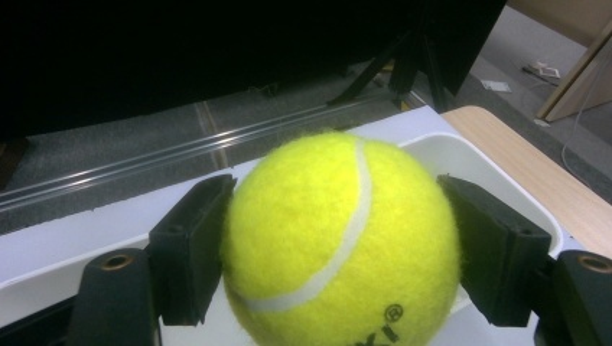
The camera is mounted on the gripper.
Input: Next, the distance between the yellow tennis ball located at (339, 238) and the spot at (68, 257). Measure in centimeters. (Use absent if it's out of view.)
Output: Estimated: 26.3 centimetres.
